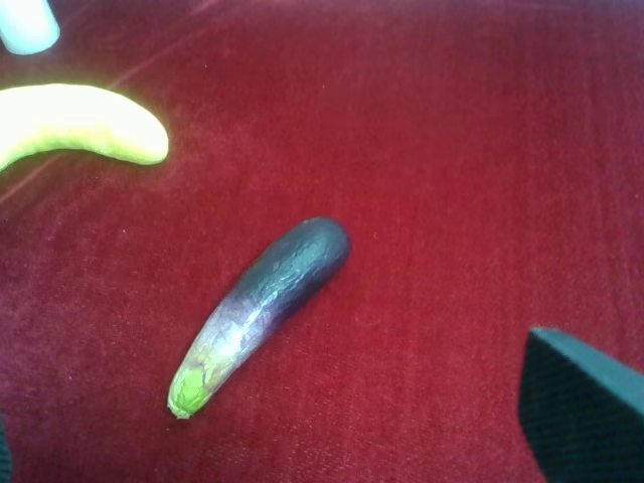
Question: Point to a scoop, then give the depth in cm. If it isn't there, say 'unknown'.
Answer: unknown

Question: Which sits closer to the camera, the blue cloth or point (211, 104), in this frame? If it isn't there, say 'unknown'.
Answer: unknown

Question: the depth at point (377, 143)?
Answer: 47.4 cm

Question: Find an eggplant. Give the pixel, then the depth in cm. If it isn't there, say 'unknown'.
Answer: (263, 307), 36.3 cm

